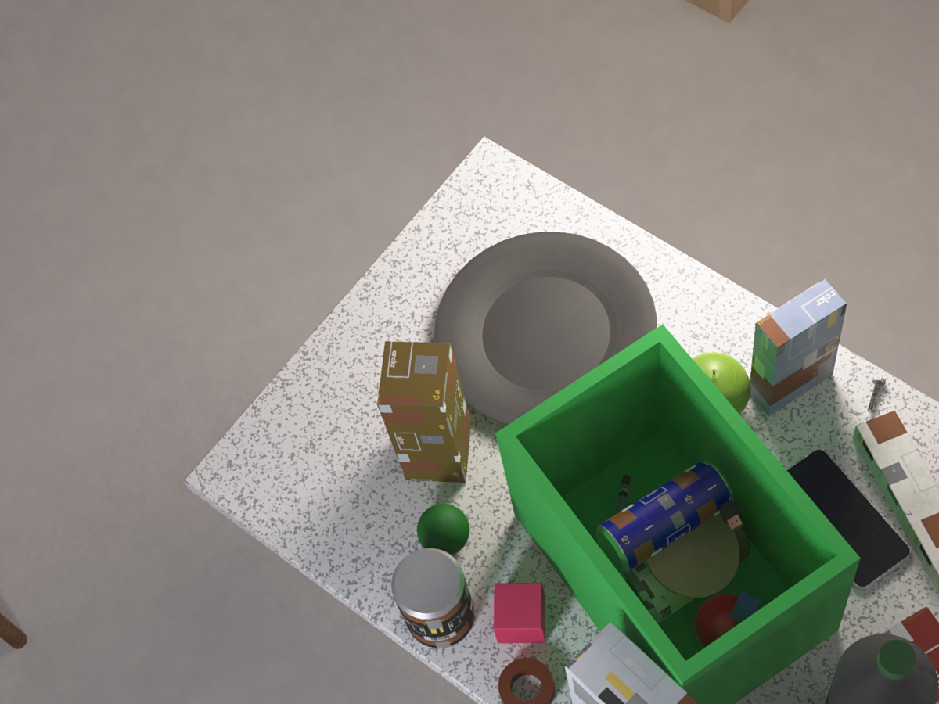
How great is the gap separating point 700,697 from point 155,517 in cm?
134.2

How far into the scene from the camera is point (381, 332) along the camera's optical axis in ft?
6.265

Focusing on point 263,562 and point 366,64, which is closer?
point 263,562

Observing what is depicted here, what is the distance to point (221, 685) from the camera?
254.1cm

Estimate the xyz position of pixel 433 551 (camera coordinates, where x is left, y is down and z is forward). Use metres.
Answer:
(0.036, 0.201, 1.664)

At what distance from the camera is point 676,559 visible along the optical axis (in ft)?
5.369

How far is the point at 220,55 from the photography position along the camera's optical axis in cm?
309.3

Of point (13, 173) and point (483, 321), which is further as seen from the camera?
point (13, 173)

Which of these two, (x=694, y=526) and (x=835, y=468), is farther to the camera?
(x=835, y=468)

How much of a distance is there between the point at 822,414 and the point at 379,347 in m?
0.505

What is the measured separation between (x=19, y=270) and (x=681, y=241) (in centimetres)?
116.5

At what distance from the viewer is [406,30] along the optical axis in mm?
3071

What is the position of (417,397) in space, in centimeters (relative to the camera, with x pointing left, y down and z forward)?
(5.2, 4.6, 164.3)

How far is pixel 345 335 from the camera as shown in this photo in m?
1.912

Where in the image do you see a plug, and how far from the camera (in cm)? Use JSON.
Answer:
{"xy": [731, 515], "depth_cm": 160.1}

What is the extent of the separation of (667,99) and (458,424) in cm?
135.4

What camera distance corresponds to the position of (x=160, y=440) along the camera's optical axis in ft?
8.999

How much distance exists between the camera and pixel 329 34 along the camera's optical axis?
3.088 meters
